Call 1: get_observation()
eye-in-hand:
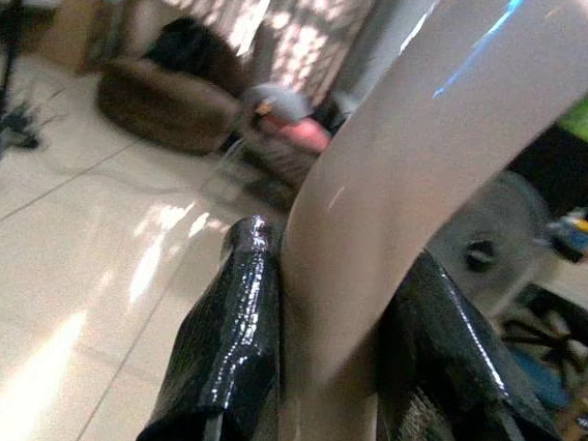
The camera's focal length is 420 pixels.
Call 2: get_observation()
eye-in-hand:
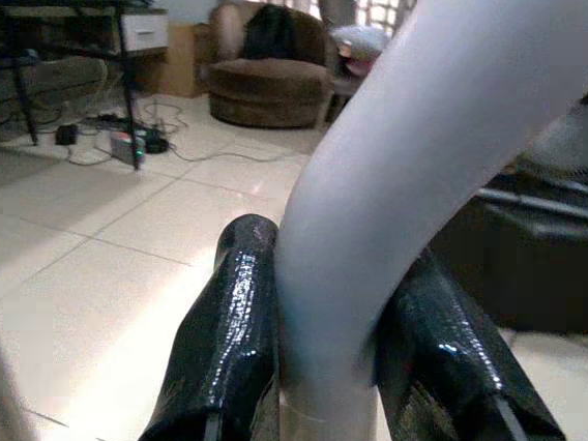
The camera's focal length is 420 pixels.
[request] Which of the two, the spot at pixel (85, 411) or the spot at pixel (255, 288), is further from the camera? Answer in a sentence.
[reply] For the spot at pixel (85, 411) versus the spot at pixel (255, 288), the deeper object is the spot at pixel (85, 411).
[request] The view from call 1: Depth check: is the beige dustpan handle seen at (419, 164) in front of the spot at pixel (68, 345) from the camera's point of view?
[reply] yep
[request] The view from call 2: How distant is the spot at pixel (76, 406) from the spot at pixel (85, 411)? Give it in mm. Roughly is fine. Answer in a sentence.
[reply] The real-world distance between the spot at pixel (85, 411) and the spot at pixel (76, 406) is approximately 22 millimeters.
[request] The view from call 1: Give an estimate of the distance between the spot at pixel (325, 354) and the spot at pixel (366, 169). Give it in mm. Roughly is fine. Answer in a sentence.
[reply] From the spot at pixel (325, 354) to the spot at pixel (366, 169) it is 32 millimeters.
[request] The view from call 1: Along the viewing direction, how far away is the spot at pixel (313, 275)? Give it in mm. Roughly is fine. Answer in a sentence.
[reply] As far as I can tell, the spot at pixel (313, 275) is 67 millimeters from the camera.
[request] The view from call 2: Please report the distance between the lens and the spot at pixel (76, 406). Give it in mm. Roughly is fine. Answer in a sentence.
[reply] The camera is separated from the spot at pixel (76, 406) by 792 millimeters.
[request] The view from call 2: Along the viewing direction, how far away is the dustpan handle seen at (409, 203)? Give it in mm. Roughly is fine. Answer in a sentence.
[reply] The image puts the dustpan handle seen at (409, 203) at a depth of 61 millimeters.
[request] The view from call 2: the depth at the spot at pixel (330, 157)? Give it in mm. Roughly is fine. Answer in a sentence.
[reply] The distance between the lens and the spot at pixel (330, 157) is 68 millimeters.
